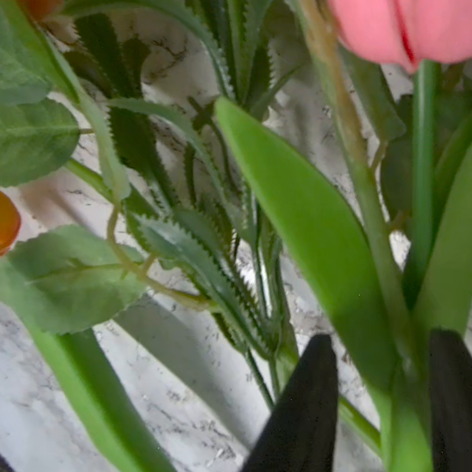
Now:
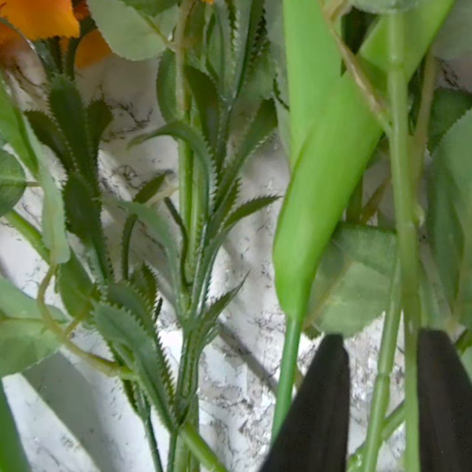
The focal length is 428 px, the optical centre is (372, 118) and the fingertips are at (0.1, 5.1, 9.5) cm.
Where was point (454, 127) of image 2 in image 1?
out of view
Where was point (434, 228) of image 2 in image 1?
out of view
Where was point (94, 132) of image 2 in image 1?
[132, 63]
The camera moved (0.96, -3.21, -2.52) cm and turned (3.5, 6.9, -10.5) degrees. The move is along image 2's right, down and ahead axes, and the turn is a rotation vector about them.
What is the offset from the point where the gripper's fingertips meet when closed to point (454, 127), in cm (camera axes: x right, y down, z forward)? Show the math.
In image 1: out of view, so can't triangulate
Depth: about 11.3 cm
Right of the camera = (x - centre x) * depth / focal length = (454 - 372) * 11.3 / 428 = 2.2 cm
Down from the camera = (y - centre y) * depth / focal length = (127 - 118) * 11.3 / 428 = 0.2 cm
Offset = (right, down, depth) - fingertips = (2.2, 0.2, 11.3) - (0.1, 5.1, 9.5) = (2.1, -4.9, 1.8) cm
Between the fingers? no
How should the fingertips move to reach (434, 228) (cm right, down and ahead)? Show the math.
In image 1: out of view, so can't triangulate
Depth: about 12.9 cm
Right of the camera: about 1.9 cm
Down from the camera: about 3.1 cm
Offset = (right, down, depth) - fingertips = (1.9, 3.1, 12.9) - (0.1, 5.1, 9.5) = (1.8, -2.0, 3.4) cm
Between the fingers? no
